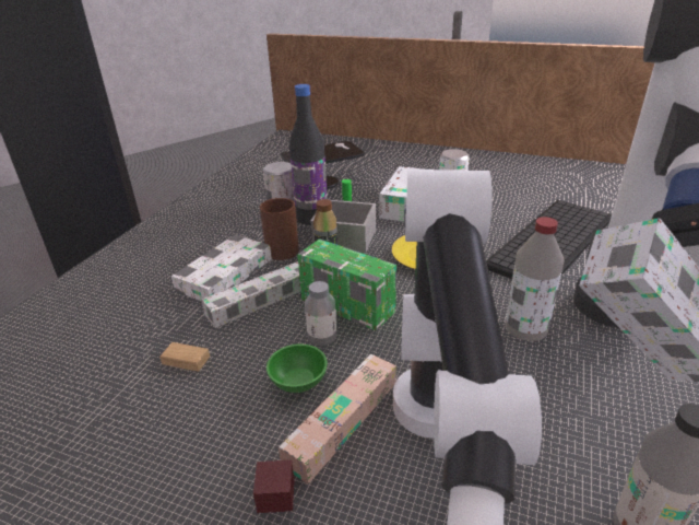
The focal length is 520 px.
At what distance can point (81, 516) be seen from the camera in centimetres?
60.9

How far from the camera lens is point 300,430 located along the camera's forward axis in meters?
0.66

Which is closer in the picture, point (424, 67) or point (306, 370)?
point (306, 370)

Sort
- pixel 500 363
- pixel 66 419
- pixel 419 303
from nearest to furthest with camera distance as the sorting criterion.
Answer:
pixel 500 363, pixel 419 303, pixel 66 419

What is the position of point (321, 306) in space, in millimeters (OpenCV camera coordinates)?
(-43, 69, 812)

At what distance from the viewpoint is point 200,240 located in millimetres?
1154

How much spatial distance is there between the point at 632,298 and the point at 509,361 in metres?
0.31

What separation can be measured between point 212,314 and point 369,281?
27.2 cm

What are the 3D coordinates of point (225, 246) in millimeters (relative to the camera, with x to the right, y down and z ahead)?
(-250, -32, 1057)

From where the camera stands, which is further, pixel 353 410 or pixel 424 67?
pixel 424 67

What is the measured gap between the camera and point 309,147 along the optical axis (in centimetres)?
110.0

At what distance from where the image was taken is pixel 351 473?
648 mm

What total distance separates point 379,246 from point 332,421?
0.51m

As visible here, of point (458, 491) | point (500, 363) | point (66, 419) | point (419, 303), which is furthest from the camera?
point (66, 419)

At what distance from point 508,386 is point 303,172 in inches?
29.98

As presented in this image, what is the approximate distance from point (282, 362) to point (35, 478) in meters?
0.34

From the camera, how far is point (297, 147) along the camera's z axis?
1103 millimetres

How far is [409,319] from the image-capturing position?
2.033 feet

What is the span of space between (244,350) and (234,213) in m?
0.50

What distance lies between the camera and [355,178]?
141.4cm

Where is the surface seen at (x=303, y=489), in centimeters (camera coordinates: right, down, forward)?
(-5.6, 27.3, 63.1)

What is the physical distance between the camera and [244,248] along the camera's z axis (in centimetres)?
104.8

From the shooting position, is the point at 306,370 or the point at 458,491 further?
the point at 306,370
